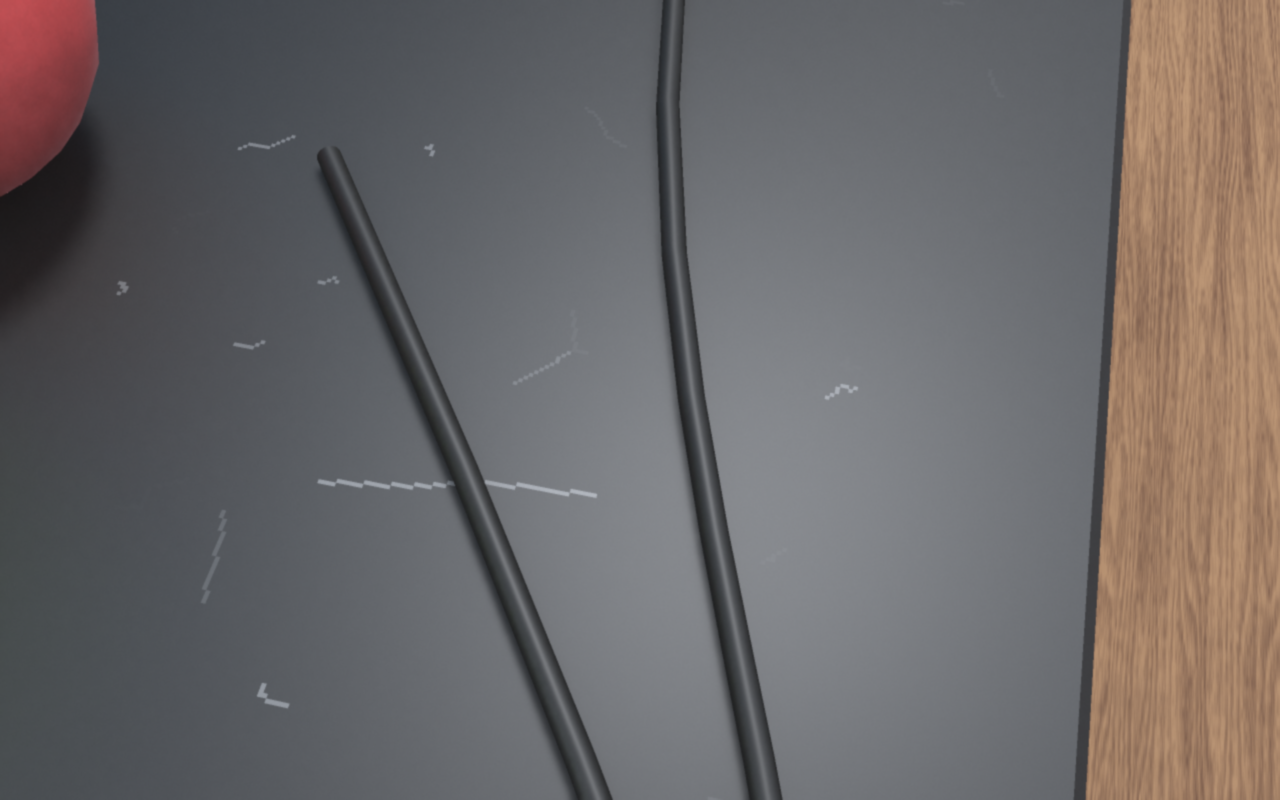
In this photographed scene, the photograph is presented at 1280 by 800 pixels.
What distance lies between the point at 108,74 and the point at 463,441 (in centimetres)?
10.4

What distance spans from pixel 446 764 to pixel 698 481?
0.053 m

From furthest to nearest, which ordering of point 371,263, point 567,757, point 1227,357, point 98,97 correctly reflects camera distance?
point 1227,357 → point 98,97 → point 371,263 → point 567,757

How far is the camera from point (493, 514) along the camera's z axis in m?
0.205

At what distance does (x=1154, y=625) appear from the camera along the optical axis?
3.166ft

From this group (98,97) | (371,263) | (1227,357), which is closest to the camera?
(371,263)

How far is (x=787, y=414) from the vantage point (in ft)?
0.719

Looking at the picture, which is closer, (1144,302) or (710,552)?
(710,552)

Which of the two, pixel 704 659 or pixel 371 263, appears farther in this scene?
pixel 371 263

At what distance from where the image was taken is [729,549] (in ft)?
0.664

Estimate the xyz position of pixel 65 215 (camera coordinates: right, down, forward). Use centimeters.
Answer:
(-9.5, -3.0, 24.0)

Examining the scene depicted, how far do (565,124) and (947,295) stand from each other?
0.072m

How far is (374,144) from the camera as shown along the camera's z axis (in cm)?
24.9

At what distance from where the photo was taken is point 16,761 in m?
0.189

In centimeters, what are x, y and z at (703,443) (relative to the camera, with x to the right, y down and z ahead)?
(0.9, 0.6, 21.1)

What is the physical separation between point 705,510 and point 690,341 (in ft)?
0.096

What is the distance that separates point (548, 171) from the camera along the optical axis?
0.807 ft

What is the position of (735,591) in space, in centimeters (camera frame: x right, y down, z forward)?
(1.3, 2.6, 19.9)

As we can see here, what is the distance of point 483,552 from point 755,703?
0.043 m

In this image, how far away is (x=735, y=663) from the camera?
0.632 ft

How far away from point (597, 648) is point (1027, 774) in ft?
0.192

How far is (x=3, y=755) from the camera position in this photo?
7.46 inches
